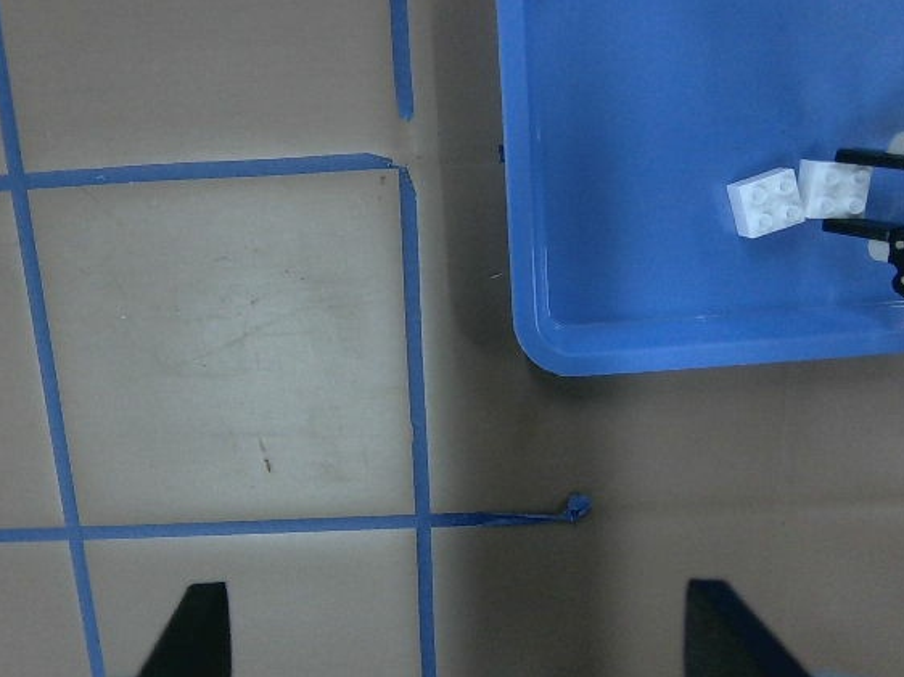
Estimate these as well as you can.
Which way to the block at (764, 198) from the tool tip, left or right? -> For the block at (764, 198), it's right.
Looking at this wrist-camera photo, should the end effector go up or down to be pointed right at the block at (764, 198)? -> Direction: up.
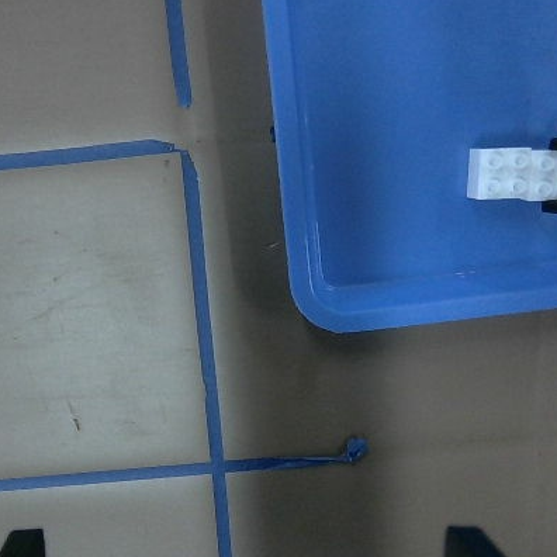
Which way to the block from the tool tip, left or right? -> For the block, it's right.
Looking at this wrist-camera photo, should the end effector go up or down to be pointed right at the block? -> Direction: up.
